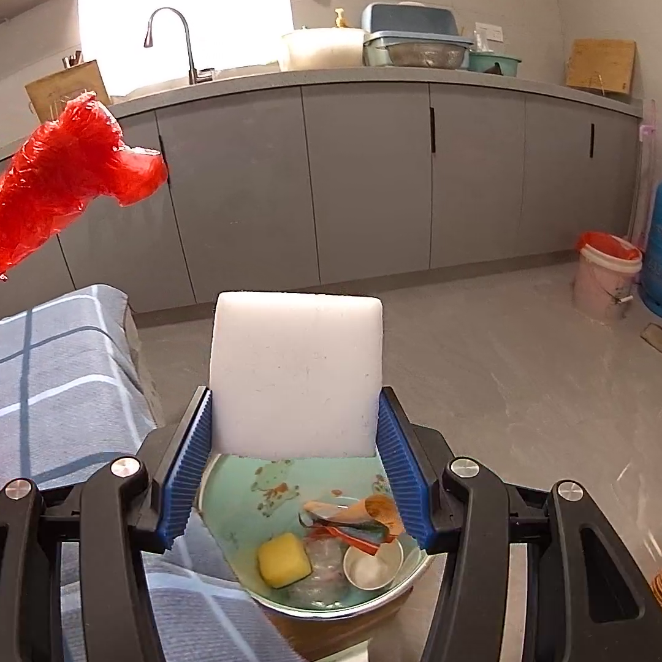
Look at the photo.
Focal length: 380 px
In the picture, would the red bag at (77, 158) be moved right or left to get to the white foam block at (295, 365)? Right
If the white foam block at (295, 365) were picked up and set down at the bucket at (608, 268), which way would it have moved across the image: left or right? Right
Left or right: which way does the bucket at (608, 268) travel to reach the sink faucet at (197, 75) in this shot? Left
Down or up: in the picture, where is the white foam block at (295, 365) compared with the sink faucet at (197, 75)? Down
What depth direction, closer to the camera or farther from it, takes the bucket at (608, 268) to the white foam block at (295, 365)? Closer
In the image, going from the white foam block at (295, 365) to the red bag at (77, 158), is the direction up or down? Up
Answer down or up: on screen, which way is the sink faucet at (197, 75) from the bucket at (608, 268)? Up
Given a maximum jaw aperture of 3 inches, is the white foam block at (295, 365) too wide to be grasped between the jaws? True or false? False
